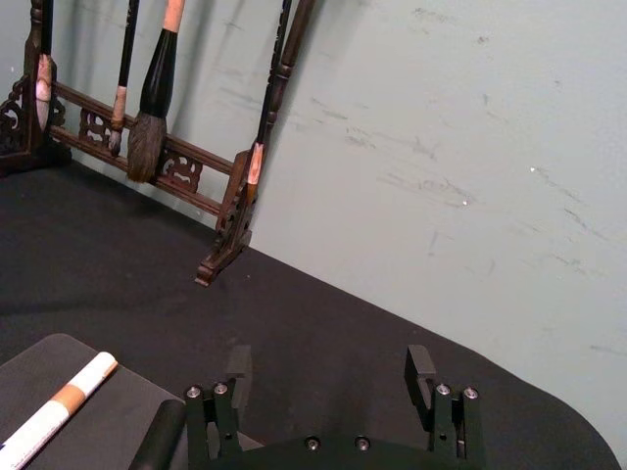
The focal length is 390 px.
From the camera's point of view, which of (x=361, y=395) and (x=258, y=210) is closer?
(x=361, y=395)

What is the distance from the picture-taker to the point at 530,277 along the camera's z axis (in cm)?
37.3

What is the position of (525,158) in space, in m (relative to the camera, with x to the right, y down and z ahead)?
(0.190, -0.068, 0.339)

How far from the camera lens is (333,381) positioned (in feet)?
1.037

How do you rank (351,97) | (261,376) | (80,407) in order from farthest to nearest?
(351,97)
(261,376)
(80,407)

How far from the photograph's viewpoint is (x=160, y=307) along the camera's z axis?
322 millimetres

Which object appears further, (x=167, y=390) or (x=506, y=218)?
(x=506, y=218)

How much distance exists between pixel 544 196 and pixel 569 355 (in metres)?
0.171

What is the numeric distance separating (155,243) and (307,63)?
234mm

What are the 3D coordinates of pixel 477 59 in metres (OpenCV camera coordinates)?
(0.141, -0.149, 0.323)

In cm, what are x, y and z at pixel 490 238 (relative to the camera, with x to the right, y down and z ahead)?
(17.3, 0.3, 37.1)

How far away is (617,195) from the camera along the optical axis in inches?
12.90

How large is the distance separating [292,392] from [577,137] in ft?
1.031

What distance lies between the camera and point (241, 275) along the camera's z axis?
399mm

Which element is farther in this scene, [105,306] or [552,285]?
[552,285]

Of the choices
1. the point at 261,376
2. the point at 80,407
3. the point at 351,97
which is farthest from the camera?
the point at 351,97

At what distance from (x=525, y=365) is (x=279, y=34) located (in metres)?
0.401

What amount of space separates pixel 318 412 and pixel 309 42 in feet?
1.047

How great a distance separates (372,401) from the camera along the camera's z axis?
1.022 ft

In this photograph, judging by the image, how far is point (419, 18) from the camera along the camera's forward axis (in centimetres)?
32.4

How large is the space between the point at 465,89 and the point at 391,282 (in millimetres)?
202

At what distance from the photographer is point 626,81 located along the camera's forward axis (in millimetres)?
300

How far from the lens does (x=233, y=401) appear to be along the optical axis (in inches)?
5.52
